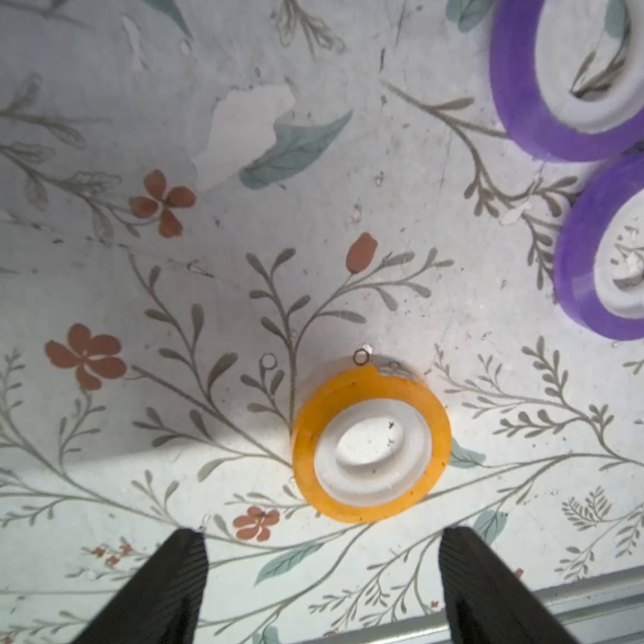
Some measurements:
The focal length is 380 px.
shift to point the gripper at the purple-rimmed tape roll at (513, 88) (m) ... right 0.049, then up 0.098
TCP advance needed to reach the flat orange-yellow tape roll at (303, 456) (m) ... 0.034
lateral correction for the flat orange-yellow tape roll at (303, 456) (m) ... left 0.010
forward gap from the jaw tips along the approach axis to the purple-rimmed tape roll at (513, 88) (m) ... 0.056
